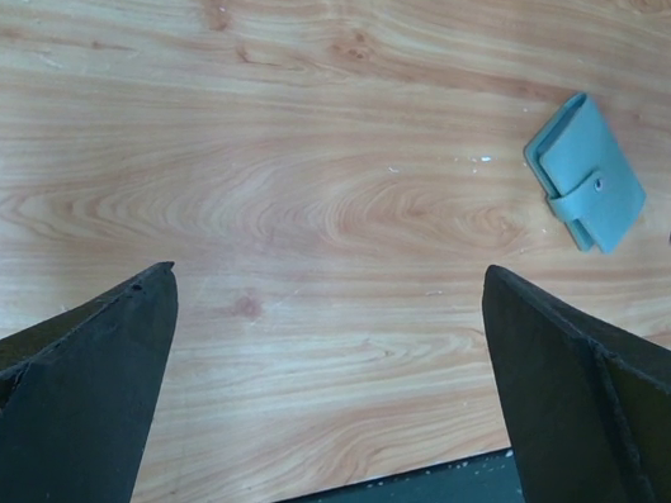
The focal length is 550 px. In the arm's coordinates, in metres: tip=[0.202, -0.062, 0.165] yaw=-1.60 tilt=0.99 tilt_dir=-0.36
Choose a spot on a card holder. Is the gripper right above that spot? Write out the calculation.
Card holder: at (587, 170)
Going straight down, the gripper lands at: (193, 244)
Offset right in the image ≈ 0.292 m
Offset up in the image ≈ 0.055 m
Image right, in the arm's axes = (cos(yaw), sin(yaw)) = (cos(-1.60), sin(-1.60)) = (-0.029, -1.000)
Image up, in the arm's axes = (-sin(yaw), cos(yaw)) = (1.000, -0.029)
Move = offset right × image right + offset up × image up = 0.292 × (-0.029, -1.000) + 0.055 × (1.000, -0.029) = (0.047, -0.294) m
Goal = tip + move = (0.202, -0.062) + (0.047, -0.294) = (0.249, -0.356) m
Distance to move = √(0.047² + (-0.294)²) = 0.298 m
Lined up (within 0.02 m)? 0.298 ≥ 0.02, so no
